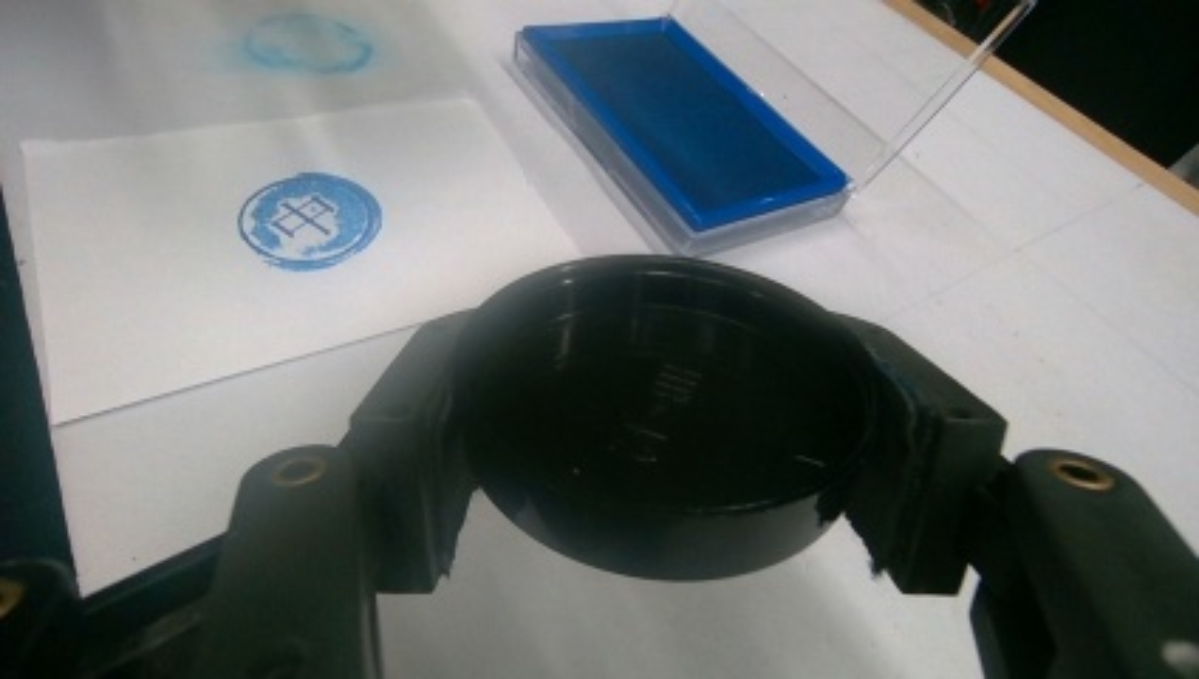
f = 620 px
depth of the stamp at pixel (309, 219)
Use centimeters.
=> 19.6 centimeters.
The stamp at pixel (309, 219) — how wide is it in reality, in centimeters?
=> 4.2 centimeters.
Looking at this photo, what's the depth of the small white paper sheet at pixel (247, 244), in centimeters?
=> 18.5 centimeters.
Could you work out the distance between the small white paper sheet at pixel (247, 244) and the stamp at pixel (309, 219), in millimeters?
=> 20 millimeters.
